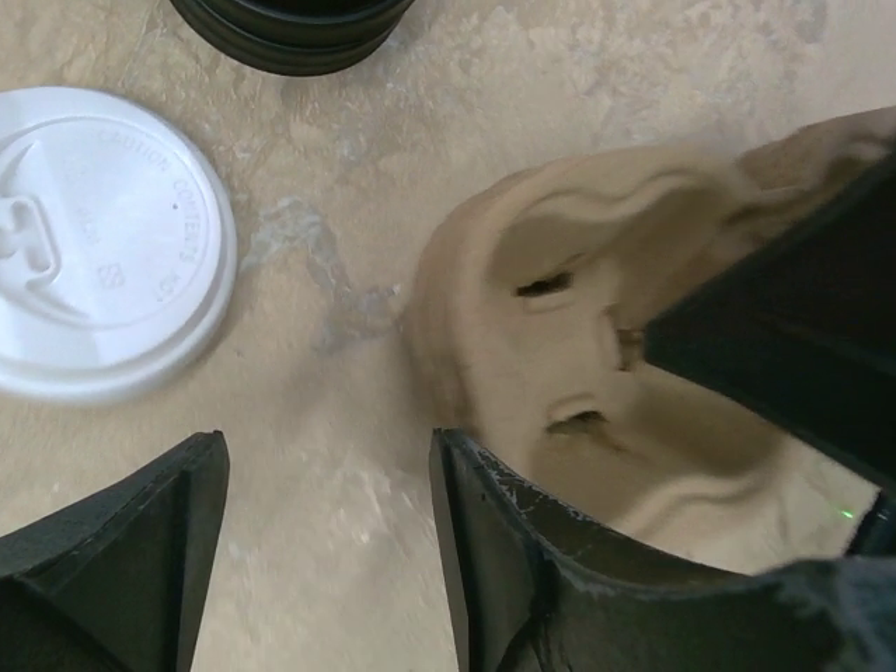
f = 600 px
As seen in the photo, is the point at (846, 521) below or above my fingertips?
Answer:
below
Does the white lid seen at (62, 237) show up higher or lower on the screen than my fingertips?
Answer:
higher
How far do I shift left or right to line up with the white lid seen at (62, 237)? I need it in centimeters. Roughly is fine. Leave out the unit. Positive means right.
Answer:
-7
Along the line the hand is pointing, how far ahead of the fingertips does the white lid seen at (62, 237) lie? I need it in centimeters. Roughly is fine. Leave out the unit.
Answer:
5
